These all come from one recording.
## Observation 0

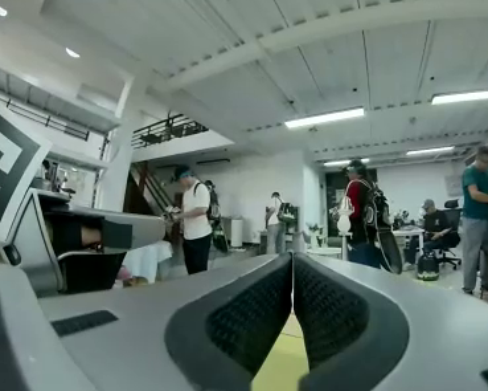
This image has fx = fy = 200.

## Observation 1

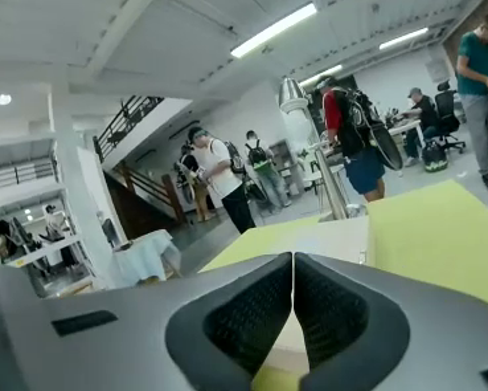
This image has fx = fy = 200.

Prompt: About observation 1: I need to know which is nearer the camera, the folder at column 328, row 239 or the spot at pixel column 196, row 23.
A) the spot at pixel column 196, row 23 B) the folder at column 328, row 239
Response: B) the folder at column 328, row 239

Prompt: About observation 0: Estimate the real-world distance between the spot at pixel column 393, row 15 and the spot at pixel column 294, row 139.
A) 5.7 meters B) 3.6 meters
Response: B) 3.6 meters

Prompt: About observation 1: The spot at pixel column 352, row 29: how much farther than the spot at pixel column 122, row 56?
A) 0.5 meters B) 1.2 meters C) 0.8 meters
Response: A) 0.5 meters

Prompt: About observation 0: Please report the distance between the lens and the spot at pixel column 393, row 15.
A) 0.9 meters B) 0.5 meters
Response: A) 0.9 meters

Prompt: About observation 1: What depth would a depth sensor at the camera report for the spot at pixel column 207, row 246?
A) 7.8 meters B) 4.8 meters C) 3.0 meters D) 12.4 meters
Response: C) 3.0 meters

